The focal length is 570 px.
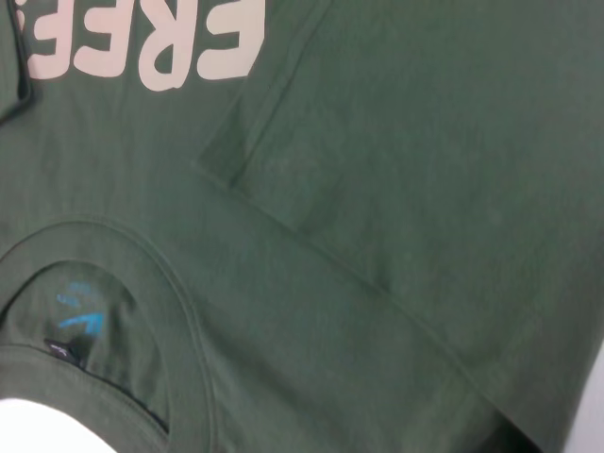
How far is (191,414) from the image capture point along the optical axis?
0.802 ft

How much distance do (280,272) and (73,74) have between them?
6.17 inches

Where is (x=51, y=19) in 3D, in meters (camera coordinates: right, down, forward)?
(-0.134, -0.110, 0.301)

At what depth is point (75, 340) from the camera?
0.277 meters

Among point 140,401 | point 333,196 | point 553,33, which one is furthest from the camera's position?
point 140,401

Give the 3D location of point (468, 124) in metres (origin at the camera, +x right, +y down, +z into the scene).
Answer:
(0.055, -0.036, 0.197)

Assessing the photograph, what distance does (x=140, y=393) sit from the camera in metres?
0.258

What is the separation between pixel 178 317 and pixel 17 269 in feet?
0.353

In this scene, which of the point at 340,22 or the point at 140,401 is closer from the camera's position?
the point at 340,22

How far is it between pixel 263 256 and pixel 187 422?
0.260 feet

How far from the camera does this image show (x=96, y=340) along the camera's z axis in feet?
0.890

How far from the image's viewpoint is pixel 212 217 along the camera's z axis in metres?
0.247

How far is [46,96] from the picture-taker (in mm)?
299

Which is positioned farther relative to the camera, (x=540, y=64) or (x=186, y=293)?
(x=186, y=293)

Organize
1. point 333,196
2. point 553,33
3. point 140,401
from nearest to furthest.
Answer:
point 553,33, point 333,196, point 140,401

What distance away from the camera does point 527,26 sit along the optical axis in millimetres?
189

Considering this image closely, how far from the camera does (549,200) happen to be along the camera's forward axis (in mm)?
183

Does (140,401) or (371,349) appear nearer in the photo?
(371,349)

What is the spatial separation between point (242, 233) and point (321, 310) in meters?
0.048

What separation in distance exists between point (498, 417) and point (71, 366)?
0.196m

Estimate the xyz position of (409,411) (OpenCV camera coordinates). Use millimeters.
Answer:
(36, 64, 202)

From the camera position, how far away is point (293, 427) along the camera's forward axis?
0.222 meters

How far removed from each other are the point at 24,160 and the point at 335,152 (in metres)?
0.181
